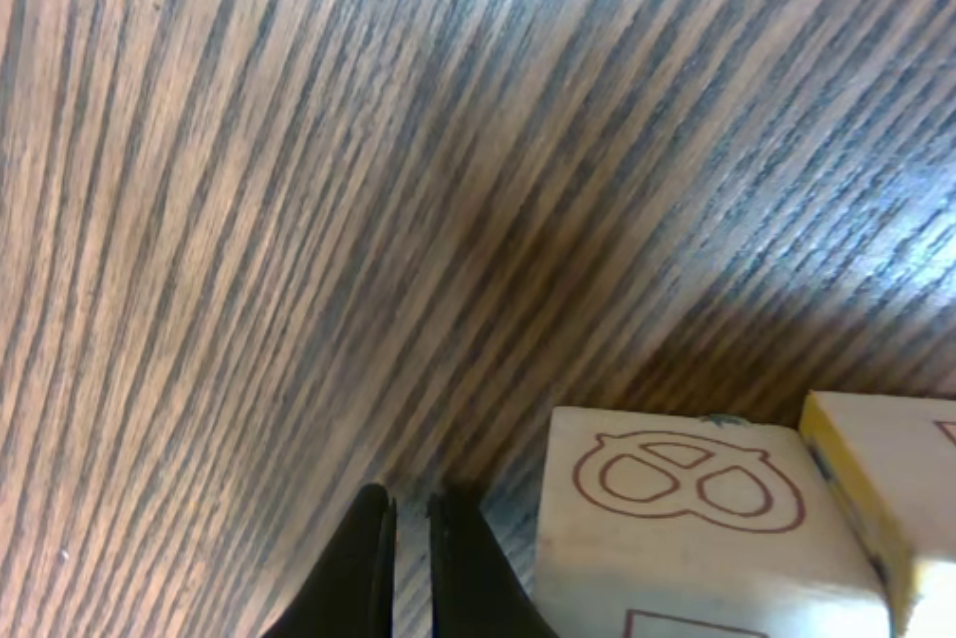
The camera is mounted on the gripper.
**Please report the left/right offset of the pretzel block at (698, 545) from the gripper. Roughly is fine. Tell me briefly.**
3 cm to the right, approximately.

**Estimate the sideways and vertical offset of the red-line drawing at (691, 460) from the gripper's line of sight. Roughly is fine. Tell me briefly.**
You'd go 3 cm to the right and 2 cm up.

**Looking at this photo, what's the depth of the pretzel block at (698, 545)? Roughly is fine. Tell me briefly.**
Depth: 6 cm.

